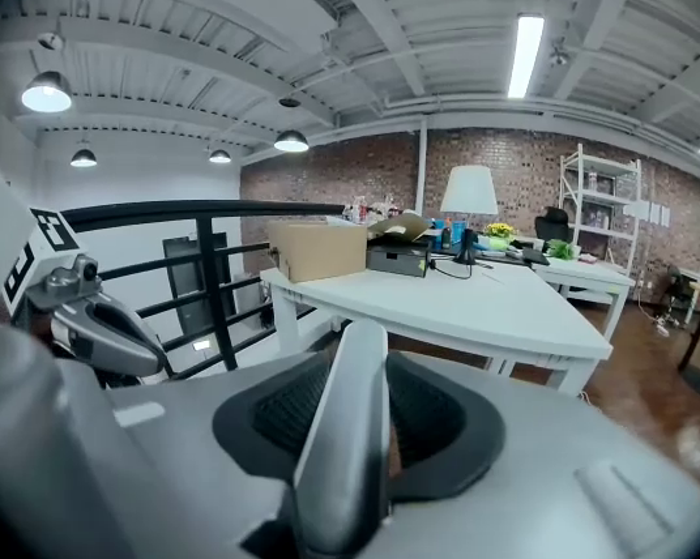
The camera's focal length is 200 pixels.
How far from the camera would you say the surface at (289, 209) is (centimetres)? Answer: 107.3cm
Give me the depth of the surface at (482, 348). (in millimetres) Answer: 316mm
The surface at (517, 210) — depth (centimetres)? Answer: 217.7cm
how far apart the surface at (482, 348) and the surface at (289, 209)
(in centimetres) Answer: 109.9cm
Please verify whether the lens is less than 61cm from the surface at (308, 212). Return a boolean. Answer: false
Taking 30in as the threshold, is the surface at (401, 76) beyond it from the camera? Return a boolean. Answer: true
